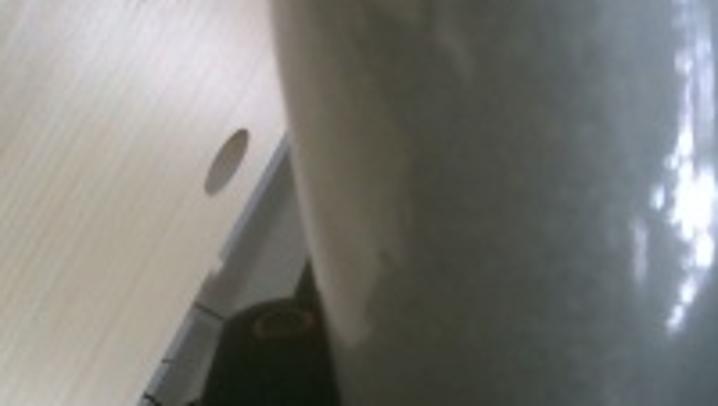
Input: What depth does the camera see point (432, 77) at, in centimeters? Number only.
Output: 5.4
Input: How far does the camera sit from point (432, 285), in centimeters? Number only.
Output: 5.9
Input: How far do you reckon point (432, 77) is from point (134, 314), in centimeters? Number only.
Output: 48.3
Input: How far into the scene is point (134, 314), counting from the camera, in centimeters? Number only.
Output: 51.0
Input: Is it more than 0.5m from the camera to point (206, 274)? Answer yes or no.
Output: yes
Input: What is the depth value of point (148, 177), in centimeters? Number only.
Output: 42.3
